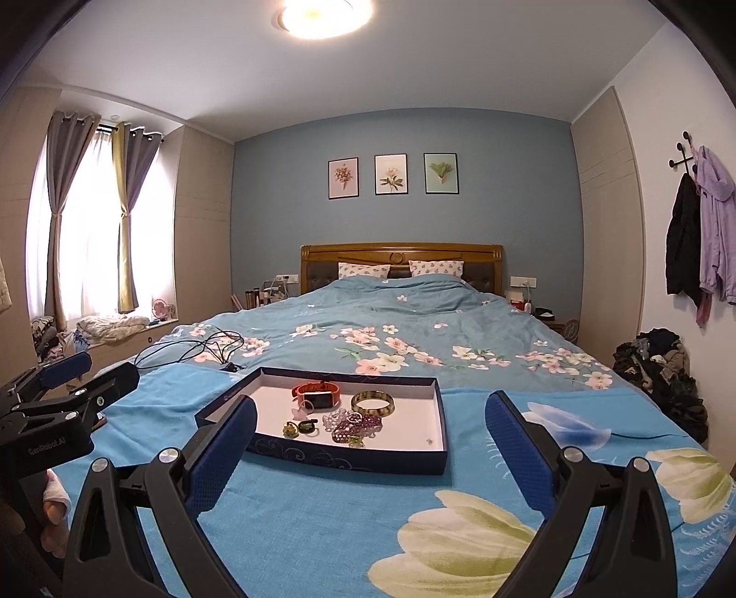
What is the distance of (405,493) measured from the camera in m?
0.229

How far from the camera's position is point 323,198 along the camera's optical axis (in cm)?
250.4

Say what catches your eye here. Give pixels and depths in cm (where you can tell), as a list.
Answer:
- gold bangle (373, 403)
- shallow navy box (350, 456): 25.8 cm
- orange-strapped watch (316, 394): 38.5 cm

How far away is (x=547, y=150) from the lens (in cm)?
191.2

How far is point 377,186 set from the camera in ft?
7.769

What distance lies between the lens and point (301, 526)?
18.6 cm

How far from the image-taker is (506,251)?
222.5 centimetres

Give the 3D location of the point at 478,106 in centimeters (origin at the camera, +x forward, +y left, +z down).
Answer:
(195.8, -102.6, -199.2)

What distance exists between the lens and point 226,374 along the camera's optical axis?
0.496 metres

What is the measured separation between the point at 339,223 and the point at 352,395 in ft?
7.622

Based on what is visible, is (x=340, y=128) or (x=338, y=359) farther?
(x=340, y=128)

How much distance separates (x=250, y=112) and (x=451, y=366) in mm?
2786

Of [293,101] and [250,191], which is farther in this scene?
[250,191]

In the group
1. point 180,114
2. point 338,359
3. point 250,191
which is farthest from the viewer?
point 250,191

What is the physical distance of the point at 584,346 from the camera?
2026 millimetres

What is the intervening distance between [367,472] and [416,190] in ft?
8.040

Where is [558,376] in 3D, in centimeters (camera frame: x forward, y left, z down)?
(64.6, -52.3, 15.9)

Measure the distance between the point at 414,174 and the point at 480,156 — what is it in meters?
0.641
